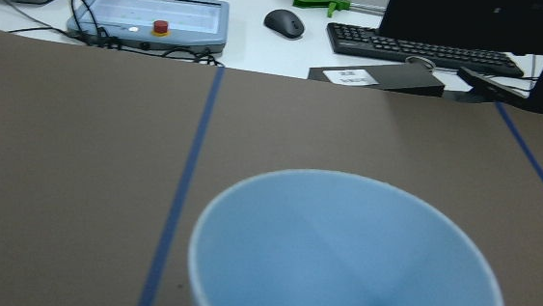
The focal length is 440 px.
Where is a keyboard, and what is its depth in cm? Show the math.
Pixel: (357, 41)
Edges: (329, 37), (515, 63)
Size in pixels = sqrt((515 - 329)**2 + (63 - 37)**2) = 188 px
Physical size ~ 43.6 cm
Distance = focal length * physical size / size in pixels = 440 * 43.6 / 188 = 102.0 cm
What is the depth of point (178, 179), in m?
0.413
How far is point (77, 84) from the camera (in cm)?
51.8
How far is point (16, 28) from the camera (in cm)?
81.9
